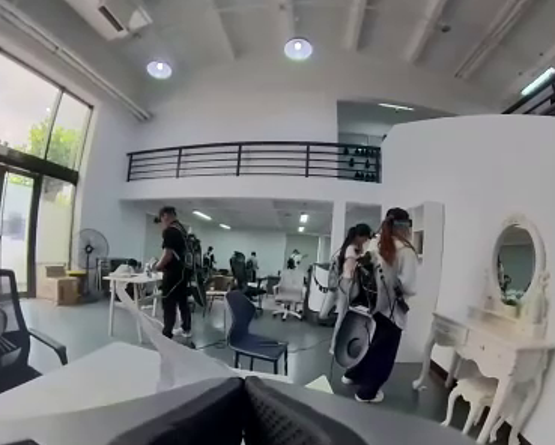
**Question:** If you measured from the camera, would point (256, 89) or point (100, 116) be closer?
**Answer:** Point (100, 116).

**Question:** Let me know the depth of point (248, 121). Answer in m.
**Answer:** 5.94 m.

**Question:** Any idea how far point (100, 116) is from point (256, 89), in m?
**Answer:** 4.15 m.

